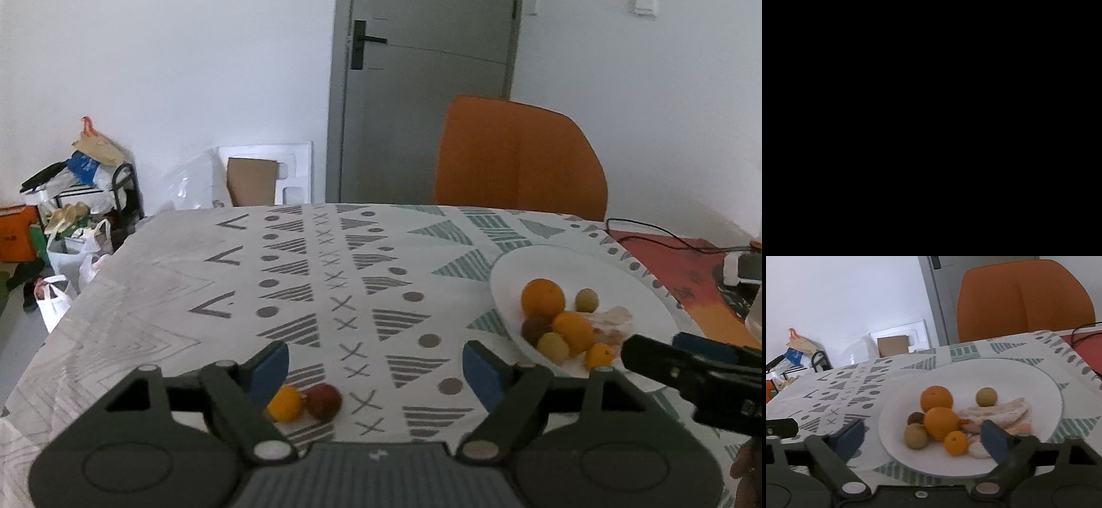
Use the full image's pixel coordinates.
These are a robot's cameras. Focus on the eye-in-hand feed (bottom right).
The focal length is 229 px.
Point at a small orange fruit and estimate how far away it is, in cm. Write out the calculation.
Pixel: (955, 443)
Opposite edges: (944, 448), (968, 439)
Apparent span = sqrt((968 - 944)**2 + (448 - 439)**2) = 26 px
Actual span ~ 2.5 cm
Distance = focal length * actual span / apparent span = 229 * 2.5 / 26 = 22.0 cm
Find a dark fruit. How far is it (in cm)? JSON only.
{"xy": [916, 419], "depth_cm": 25.9}
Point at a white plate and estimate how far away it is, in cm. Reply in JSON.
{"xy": [1037, 380], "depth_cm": 25.0}
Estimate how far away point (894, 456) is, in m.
0.195
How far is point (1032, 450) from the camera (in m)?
0.076
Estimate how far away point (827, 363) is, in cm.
193.2
